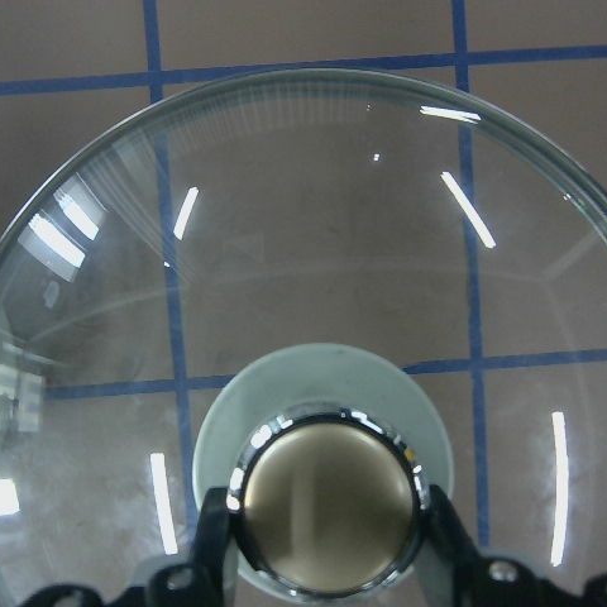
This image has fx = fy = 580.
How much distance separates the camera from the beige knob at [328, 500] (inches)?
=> I'd estimate 5.4 in.
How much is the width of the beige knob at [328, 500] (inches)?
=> Roughly 1.5 in.
